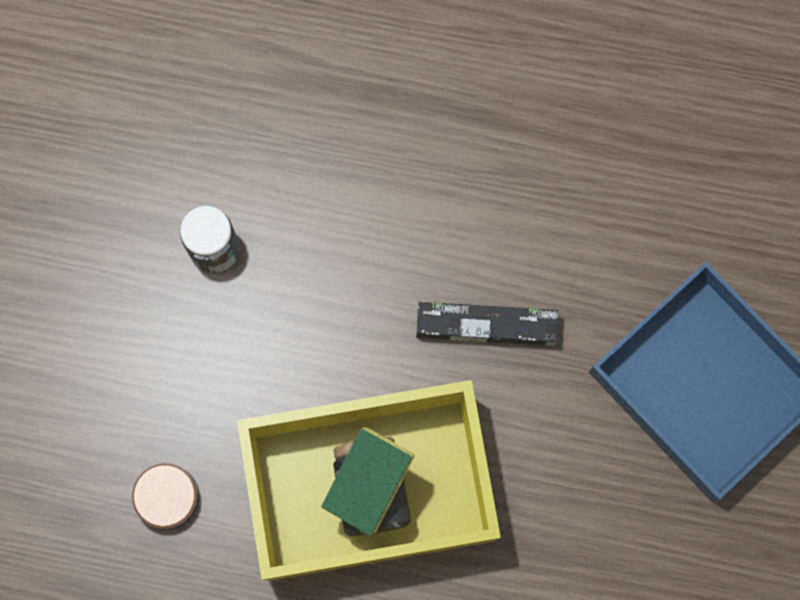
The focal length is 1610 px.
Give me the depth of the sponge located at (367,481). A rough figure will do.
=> 201 centimeters.
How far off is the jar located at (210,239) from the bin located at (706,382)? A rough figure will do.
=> 69 centimeters.
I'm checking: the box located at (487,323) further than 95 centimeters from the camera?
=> Yes.
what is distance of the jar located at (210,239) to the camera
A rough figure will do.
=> 207 centimeters.
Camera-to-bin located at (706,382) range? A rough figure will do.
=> 216 centimeters.
